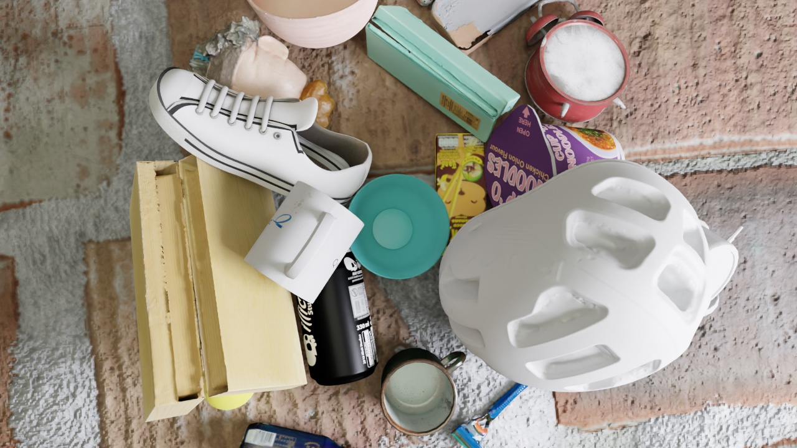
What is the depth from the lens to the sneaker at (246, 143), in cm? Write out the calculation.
Edge pixels: (149, 108), (372, 159)
Physical size across the view ≈ 24.4 cm
Size in pixels = sqrt((372 - 149)^2 + (159 - 108)^2) = 229 px
Focal length ≈ 570 px
Depth = focal length * physical size / size in pixels = 570 * 24.4 / 229 = 60.7 cm
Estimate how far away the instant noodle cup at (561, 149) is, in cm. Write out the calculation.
Edge pixels: (486, 189), (618, 140)
Physical size across the view ≈ 16.0 cm
Size in pixels = sqrt((618 - 486)^2 + (189 - 140)^2) = 141 px
Depth = focal length * physical size / size in pixels = 570 * 16.0 / 141 = 64.7 cm
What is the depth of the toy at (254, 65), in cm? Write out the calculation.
Edge pixels: (196, 45), (334, 107)
Physical size across the view ≈ 17.6 cm
Size in pixels = sqrt((334 - 196)^2 + (107 - 45)^2) = 151 px
Depth = focal length * physical size / size in pixels = 570 * 17.6 / 151 = 66.4 cm
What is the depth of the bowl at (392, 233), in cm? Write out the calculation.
Edge pixels: (398, 174), (398, 279)
Physical size across the view ≈ 12.5 cm
Size in pixels = 279 - 174 = 105 px
Depth = focal length * physical size / size in pixels = 570 * 12.5 / 105 = 67.9 cm
